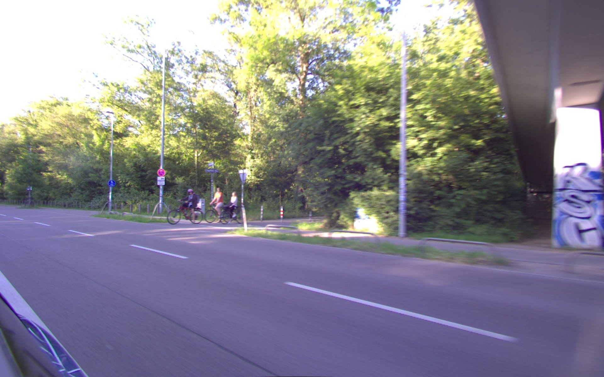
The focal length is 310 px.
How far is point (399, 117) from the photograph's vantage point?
43.6 ft

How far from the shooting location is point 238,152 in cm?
3200

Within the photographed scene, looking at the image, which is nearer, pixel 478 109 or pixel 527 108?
pixel 527 108

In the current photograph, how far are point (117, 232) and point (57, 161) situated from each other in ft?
119

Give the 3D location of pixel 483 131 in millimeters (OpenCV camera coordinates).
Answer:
(8020, -2353, 13515)

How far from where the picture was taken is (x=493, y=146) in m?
15.3

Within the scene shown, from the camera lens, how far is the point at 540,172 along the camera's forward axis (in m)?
23.4

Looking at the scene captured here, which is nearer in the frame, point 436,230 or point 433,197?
point 436,230

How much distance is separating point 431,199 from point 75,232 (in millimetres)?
13383

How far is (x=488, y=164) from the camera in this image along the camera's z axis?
12.5 metres

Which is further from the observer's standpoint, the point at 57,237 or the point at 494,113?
the point at 494,113

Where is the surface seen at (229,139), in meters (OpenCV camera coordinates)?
(-5.58, -3.89, 25.94)

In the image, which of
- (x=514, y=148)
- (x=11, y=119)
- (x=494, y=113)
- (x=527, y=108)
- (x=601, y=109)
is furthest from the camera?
(x=11, y=119)

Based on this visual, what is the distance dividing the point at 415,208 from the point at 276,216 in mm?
12754

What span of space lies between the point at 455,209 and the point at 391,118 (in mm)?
4639

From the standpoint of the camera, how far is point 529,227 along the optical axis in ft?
39.1

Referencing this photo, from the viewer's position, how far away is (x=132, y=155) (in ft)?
110

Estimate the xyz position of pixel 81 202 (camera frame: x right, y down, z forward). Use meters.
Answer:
(-24.18, 1.62, 35.15)

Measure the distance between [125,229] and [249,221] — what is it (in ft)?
26.6

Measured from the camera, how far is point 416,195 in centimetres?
1187

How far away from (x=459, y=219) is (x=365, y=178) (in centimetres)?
385

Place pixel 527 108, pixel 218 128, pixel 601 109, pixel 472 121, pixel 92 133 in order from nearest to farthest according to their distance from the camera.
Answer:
pixel 601 109 < pixel 527 108 < pixel 472 121 < pixel 218 128 < pixel 92 133

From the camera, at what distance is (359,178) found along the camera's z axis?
1273cm
